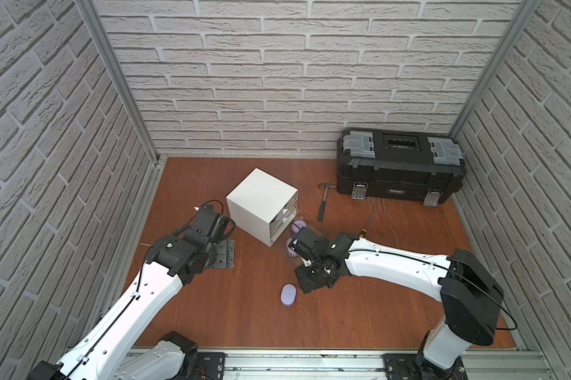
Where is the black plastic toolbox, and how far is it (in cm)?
(373, 162), 98.0 cm
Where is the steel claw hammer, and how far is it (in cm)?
(326, 186), 112.0 cm
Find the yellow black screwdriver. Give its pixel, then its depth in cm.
(373, 208), 106.8 cm
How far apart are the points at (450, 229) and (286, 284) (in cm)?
60.1
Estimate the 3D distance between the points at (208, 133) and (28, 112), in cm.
59.7
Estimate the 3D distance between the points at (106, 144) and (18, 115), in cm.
32.3
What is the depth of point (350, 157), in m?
0.993
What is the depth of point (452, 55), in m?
0.931
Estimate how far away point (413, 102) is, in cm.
106.4
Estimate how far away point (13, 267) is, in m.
0.609
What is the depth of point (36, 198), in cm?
66.2
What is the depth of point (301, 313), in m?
0.842
